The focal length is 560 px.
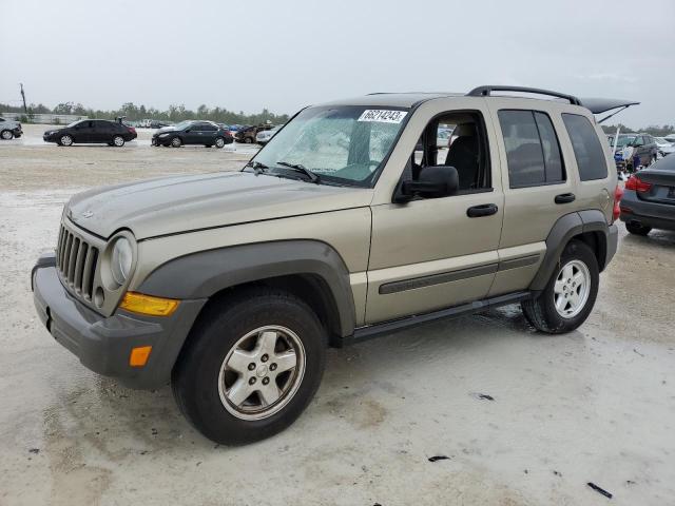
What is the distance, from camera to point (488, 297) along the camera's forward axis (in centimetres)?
408

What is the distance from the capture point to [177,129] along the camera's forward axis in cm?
3069

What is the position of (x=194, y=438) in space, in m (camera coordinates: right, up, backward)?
(-0.78, -1.01, -3.05)

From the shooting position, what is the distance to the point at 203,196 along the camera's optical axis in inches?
122

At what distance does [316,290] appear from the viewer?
3.14 meters

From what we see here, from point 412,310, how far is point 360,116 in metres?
1.36

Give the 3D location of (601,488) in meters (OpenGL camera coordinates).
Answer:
(1.30, -1.16, -2.75)

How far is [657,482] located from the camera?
282cm

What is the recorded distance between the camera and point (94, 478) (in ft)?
8.77

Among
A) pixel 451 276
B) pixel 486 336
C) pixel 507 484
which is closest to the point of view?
pixel 507 484

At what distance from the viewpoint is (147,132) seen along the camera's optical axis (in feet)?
168

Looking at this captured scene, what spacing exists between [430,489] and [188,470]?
1194 mm

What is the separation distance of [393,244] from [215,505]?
168 centimetres

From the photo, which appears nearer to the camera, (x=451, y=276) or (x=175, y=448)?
(x=175, y=448)

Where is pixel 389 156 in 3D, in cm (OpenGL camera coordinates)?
(32, 59, -339)

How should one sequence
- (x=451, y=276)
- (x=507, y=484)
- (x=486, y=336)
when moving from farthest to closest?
(x=486, y=336) → (x=451, y=276) → (x=507, y=484)

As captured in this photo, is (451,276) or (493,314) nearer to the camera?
(451,276)

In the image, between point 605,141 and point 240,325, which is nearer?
point 240,325

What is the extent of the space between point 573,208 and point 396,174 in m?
1.85

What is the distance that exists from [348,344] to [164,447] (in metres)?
1.15

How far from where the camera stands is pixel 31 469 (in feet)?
8.91

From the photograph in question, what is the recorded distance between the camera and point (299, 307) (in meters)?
2.97

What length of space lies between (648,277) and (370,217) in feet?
16.8
